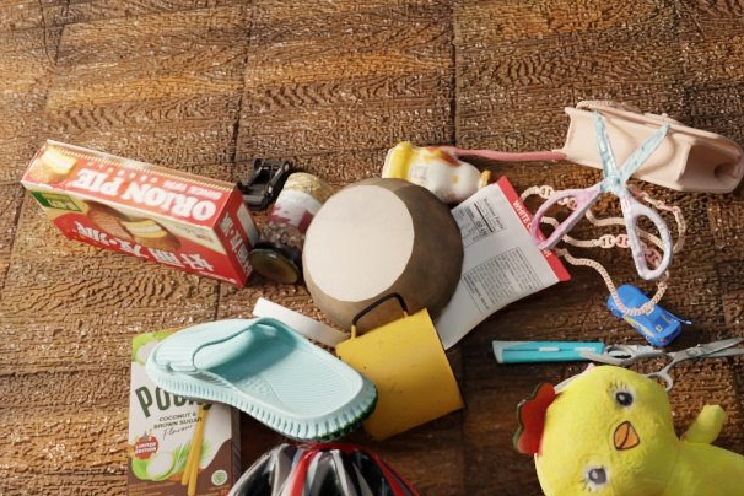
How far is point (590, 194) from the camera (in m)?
1.036
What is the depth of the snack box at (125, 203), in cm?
117.9
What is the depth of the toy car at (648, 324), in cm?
104.0
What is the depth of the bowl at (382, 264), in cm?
109.4
